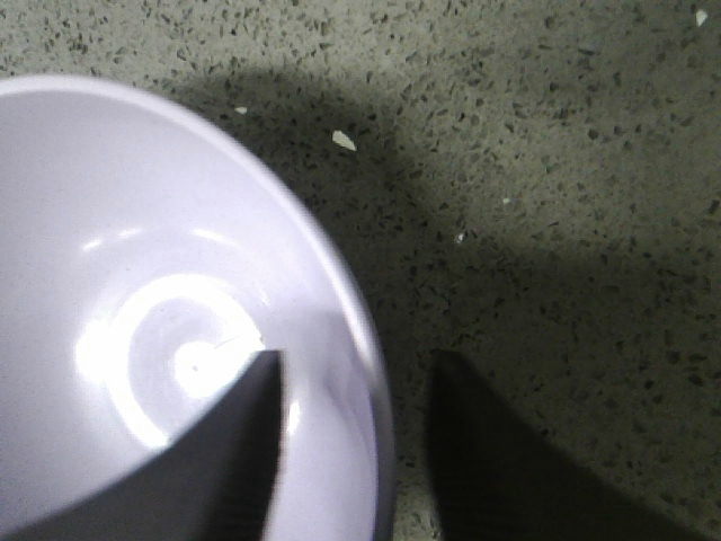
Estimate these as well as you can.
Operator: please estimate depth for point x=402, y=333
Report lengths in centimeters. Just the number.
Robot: 14.3
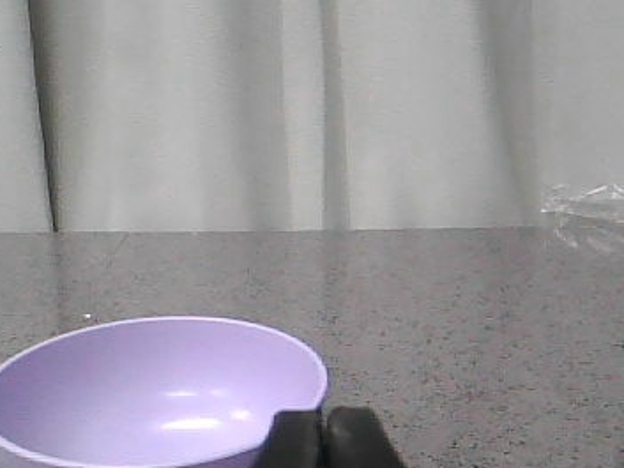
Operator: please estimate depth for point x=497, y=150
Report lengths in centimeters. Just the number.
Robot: 77.8
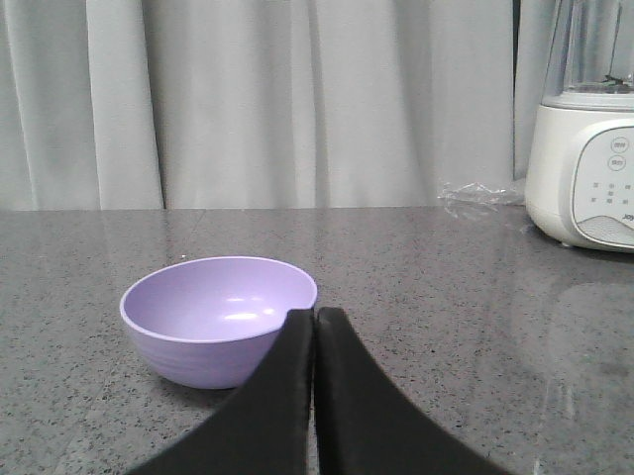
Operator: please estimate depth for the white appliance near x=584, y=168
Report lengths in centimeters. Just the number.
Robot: 53.6
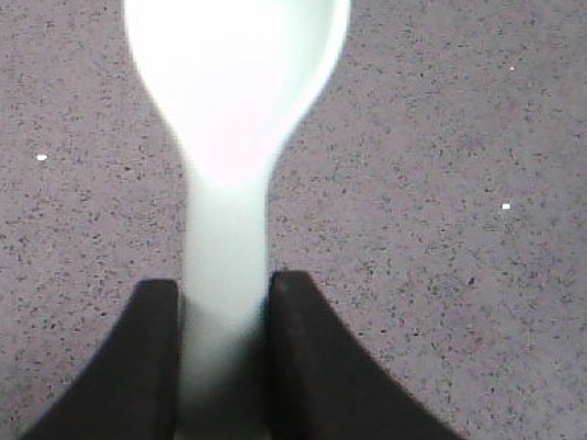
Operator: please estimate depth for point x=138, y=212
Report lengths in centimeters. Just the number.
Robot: 42.4
